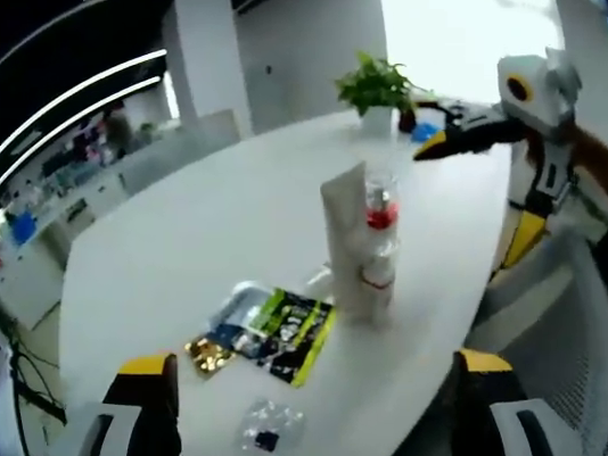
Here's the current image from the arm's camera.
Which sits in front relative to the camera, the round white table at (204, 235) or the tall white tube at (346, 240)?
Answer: the tall white tube
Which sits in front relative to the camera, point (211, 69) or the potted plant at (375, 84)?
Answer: the potted plant at (375, 84)
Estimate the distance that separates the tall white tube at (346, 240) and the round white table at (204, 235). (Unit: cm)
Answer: 38 centimetres
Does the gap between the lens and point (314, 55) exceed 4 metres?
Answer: nope
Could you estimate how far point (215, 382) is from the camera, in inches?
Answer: 9 inches
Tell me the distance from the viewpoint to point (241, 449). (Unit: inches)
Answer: 6 inches
